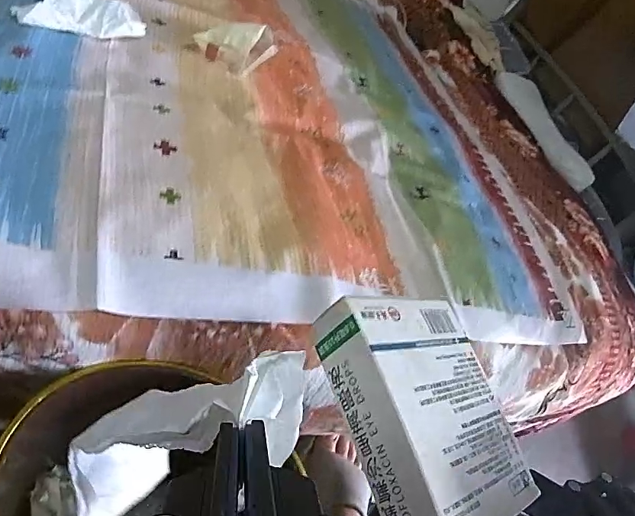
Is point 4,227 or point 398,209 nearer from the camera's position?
point 4,227

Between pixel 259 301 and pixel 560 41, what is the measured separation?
137.4cm

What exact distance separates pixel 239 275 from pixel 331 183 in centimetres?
18.6

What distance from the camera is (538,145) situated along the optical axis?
1073mm

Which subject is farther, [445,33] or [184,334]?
[445,33]

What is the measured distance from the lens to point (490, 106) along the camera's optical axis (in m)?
1.096

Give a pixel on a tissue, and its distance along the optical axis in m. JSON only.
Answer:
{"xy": [172, 440], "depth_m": 0.135}

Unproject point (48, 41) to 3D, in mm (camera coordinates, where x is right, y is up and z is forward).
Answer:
(-255, 230, 380)

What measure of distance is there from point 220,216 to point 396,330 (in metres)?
0.225

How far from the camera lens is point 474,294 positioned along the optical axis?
1.718 ft

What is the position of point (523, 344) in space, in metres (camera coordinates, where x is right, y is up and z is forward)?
(0.266, -0.100, 0.551)

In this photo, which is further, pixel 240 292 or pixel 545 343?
pixel 545 343

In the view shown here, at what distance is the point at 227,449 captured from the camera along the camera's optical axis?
0.102m

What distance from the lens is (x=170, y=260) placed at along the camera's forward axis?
1.026 feet

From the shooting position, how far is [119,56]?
1.400ft

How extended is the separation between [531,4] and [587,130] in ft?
1.662

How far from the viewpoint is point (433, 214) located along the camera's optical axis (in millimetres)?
575

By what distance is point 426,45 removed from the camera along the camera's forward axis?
3.619 feet
